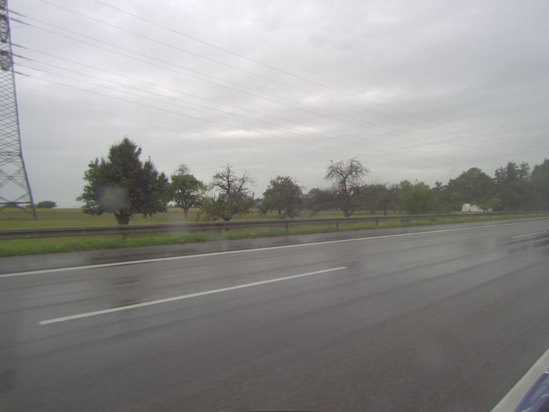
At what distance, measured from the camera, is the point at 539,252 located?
9891mm

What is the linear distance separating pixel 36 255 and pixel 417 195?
6012 cm

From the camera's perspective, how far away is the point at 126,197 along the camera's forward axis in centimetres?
2884

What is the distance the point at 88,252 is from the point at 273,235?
7737 mm

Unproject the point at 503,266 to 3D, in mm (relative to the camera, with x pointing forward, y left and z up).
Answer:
(7651, -5224, -1329)

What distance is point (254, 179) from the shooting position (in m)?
35.1

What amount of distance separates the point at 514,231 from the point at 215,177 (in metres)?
25.3

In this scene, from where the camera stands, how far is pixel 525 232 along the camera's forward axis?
1656cm

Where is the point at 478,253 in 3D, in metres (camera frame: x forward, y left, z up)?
(9.82, -5.94, -1.33)

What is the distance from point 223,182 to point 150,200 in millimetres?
9169

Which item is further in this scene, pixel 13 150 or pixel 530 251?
pixel 13 150

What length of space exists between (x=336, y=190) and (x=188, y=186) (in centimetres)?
2243

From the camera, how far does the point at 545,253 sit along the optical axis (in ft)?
31.7

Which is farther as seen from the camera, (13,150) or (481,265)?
(13,150)

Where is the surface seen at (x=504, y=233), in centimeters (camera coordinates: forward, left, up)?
(1631, -1116, -130)

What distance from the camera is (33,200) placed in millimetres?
55900

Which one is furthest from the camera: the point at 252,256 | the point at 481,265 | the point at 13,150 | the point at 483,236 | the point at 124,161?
the point at 13,150

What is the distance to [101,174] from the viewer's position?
28.1 metres

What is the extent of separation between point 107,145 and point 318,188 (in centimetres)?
2852

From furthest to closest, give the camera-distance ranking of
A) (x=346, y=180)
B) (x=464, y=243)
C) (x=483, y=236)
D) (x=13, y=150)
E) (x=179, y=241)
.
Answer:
(x=13, y=150) > (x=346, y=180) > (x=483, y=236) > (x=179, y=241) > (x=464, y=243)

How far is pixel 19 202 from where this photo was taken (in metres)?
58.4

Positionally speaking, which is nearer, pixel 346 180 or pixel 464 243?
pixel 464 243

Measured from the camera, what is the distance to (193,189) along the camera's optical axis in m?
54.3
